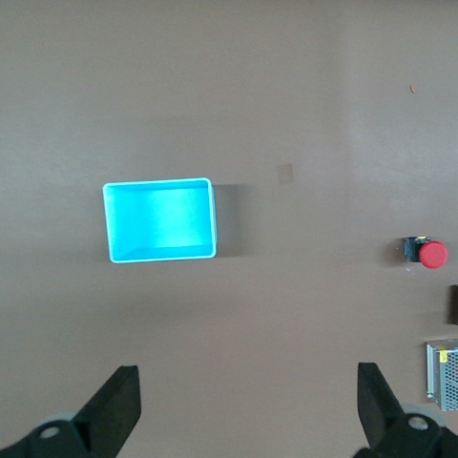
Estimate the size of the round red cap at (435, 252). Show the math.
Real size ≈ 3.8 cm
Endpoints: (420, 261), (445, 248)
Size in the image = √((445 - 420)² + (261 - 248)²) = 28 px
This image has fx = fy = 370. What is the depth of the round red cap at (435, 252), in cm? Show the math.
Distance = focal length · real size / size in the image = 370 · 3.8 / 28 = 50.2 cm
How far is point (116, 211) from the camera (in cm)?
51.2
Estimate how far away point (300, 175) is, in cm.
56.2
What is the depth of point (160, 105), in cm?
54.6
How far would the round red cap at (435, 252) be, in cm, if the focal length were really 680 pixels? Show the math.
Distance = focal length · real size / size in the image = 680 · 3.8 / 28 = 92.3 cm
